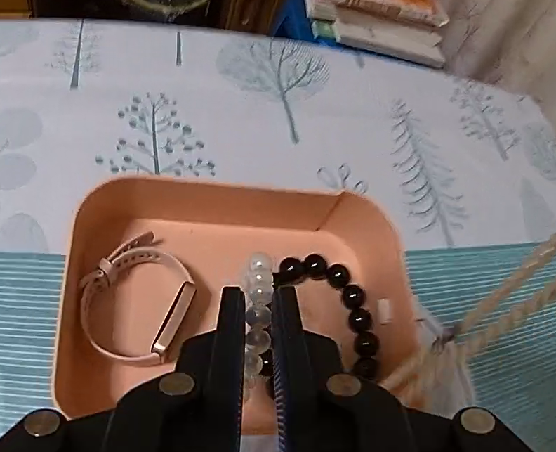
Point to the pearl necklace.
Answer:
[519,285]

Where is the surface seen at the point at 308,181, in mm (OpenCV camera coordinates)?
(22, -31, 302)

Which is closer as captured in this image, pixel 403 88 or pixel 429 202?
pixel 429 202

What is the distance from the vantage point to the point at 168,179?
0.717ft

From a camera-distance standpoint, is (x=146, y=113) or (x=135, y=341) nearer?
(x=135, y=341)

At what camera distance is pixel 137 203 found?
0.230 m

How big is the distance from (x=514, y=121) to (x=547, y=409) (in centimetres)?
30.4

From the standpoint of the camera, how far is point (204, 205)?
241 mm

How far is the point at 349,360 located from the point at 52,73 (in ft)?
0.954

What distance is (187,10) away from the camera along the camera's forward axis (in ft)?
3.300

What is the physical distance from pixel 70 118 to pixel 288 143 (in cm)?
15.9

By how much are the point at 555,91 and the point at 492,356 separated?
1.515 ft

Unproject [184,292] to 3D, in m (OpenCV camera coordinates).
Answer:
(-0.048, 0.035, 0.216)

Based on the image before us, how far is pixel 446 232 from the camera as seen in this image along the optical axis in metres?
0.318

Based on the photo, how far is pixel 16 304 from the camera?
20.7 cm

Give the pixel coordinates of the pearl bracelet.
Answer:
(257, 278)

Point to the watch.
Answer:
(130, 313)

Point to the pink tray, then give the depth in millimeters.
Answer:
(105, 207), 215 millimeters

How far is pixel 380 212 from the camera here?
9.60 inches

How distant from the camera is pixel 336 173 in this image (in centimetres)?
31.2
